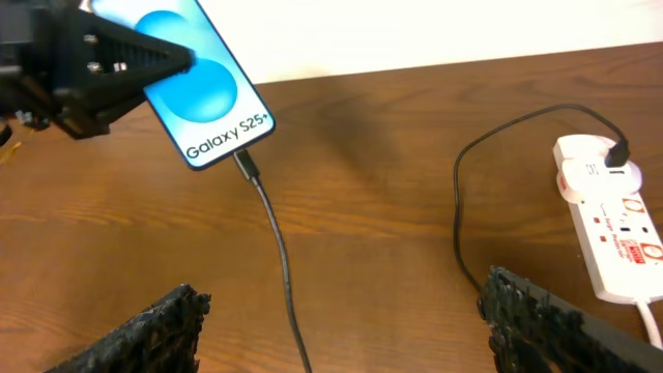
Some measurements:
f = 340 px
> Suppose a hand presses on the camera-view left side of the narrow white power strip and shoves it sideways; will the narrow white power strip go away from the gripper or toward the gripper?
away from the gripper
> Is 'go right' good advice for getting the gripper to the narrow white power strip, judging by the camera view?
yes
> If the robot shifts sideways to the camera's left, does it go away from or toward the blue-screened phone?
toward
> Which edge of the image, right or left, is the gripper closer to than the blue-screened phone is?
right
